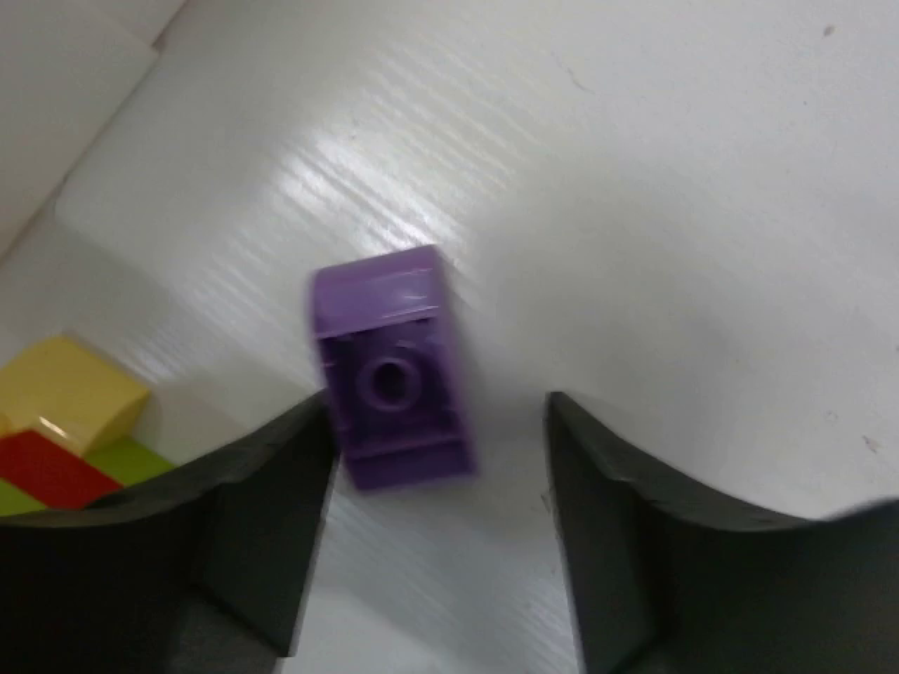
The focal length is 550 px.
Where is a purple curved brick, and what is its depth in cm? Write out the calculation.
Position in the image: (382, 322)
Edges: (371, 259), (411, 484)
Apparent span = √((411 - 371)² + (484 - 259)²) = 229 px
Physical span ≈ 5.7 cm
Distance = focal length · physical span / apparent span = 550 · 5.7 / 229 = 13.7 cm
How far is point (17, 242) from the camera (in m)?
0.154
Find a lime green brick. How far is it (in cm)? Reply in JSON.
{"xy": [122, 459], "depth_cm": 15.0}
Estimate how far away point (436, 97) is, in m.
0.143
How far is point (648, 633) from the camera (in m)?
0.066
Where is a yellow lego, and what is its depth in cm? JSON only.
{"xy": [61, 392], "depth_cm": 14.6}
